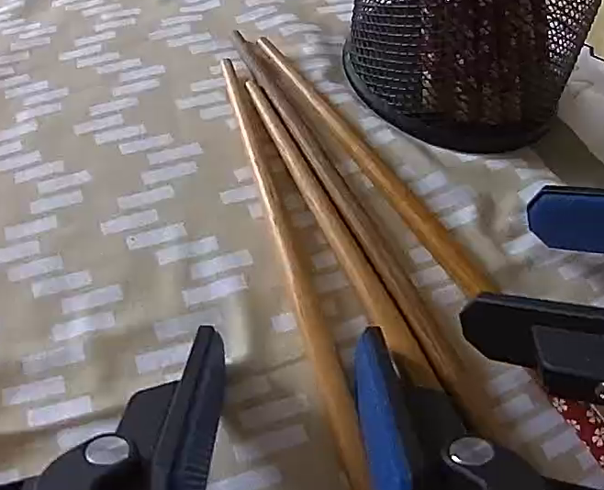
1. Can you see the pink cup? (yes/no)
No
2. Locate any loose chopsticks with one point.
[330, 233]
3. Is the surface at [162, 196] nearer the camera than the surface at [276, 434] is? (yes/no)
No
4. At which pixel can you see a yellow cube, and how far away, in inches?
No yellow cube in view
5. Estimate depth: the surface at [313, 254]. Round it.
Around 6 inches
